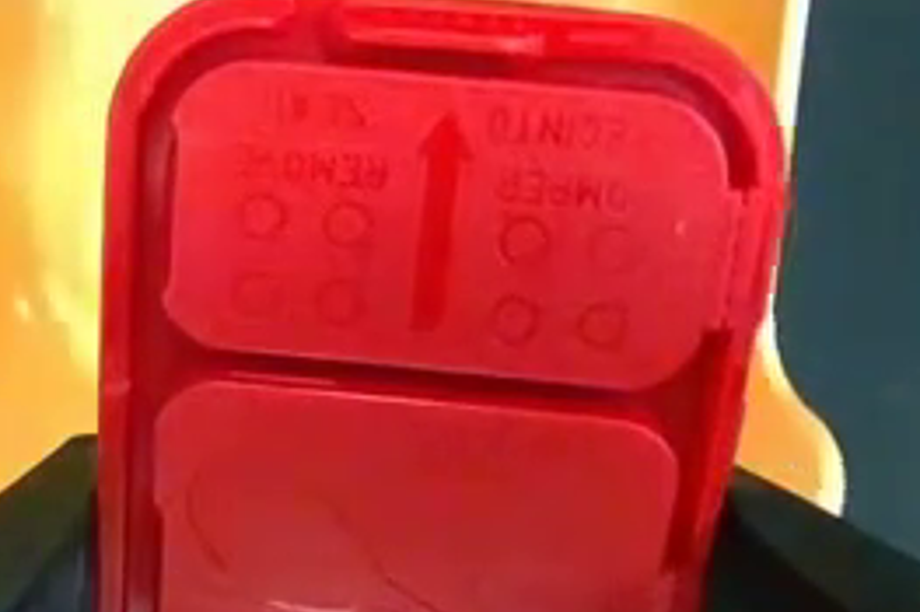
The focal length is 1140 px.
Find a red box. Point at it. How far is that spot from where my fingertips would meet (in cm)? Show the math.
Where the fingertips would meet: pixel (406, 491), depth: about 10.9 cm
Red box: pixel (446, 187), depth: about 8.0 cm
Forward = object depth - fingertip depth = 8.0 - 10.9 = -2.9 cm
Right of the fingertips: about 0.0 cm
Down from the fingertips: about -2.6 cm
Total distance = sqrt(forward^2 + right^2 + down^2) = sqrt((-2.9)^2 + 0.0^2 + (-2.6)^2) = 3.9 cm
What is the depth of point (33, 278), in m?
0.218
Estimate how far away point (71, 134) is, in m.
0.217
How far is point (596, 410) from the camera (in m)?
0.082
